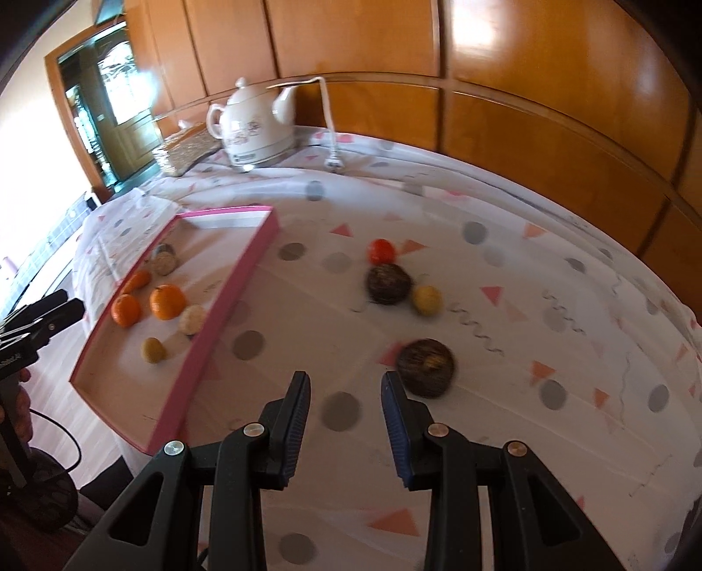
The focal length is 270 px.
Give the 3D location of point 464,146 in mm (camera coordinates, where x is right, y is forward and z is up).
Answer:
(192, 349, 257)

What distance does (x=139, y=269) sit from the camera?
298mm

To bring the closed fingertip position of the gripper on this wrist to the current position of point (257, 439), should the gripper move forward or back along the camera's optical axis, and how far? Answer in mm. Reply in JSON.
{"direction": "back", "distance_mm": 58}

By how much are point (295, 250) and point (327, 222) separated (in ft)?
0.19

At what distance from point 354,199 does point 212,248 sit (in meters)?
0.20

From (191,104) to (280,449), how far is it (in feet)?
3.75

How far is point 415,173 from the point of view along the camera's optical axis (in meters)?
0.38

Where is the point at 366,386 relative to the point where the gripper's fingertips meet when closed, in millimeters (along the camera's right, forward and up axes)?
(16, 78, -27)

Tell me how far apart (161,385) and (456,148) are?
0.52 m

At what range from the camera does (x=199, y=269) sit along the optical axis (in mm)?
300

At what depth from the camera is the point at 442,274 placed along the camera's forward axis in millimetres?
270

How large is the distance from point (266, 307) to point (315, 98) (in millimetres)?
470

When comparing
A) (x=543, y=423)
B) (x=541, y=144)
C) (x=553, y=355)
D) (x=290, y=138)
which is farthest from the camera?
(x=290, y=138)

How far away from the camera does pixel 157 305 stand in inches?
9.26

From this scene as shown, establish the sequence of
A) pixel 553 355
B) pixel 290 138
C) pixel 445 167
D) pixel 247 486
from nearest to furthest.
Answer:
pixel 247 486
pixel 553 355
pixel 445 167
pixel 290 138

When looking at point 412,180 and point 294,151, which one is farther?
point 294,151

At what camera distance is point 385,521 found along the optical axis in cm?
14.2

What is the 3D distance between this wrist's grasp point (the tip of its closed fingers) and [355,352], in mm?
97

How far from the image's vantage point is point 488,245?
0.28 m

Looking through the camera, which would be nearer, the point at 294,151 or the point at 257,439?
the point at 257,439

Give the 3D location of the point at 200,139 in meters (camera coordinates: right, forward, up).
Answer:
(-0.394, 0.554, 0.453)

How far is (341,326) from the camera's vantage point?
24.2 cm

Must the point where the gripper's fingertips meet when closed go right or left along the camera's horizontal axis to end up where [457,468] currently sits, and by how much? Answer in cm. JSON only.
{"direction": "right", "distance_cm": 2.9}

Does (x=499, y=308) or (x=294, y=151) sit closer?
(x=499, y=308)

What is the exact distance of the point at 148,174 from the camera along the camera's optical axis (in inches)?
26.76

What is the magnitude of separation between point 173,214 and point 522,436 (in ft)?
1.97

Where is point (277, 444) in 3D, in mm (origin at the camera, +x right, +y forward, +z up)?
(-20, 71, -41)
